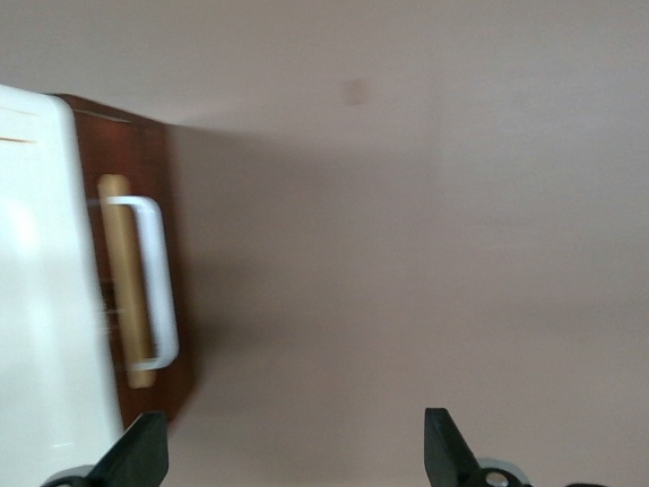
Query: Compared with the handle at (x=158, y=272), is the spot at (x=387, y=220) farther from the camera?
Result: Yes
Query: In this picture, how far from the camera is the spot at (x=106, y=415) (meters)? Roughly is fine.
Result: Looks like 0.36m.
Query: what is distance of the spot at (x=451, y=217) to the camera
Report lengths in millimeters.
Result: About 541mm.
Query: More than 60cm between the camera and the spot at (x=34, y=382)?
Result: No
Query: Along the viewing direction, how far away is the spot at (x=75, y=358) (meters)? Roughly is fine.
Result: Around 0.33m.
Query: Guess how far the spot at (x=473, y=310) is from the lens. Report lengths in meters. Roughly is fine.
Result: It's 0.56m away.
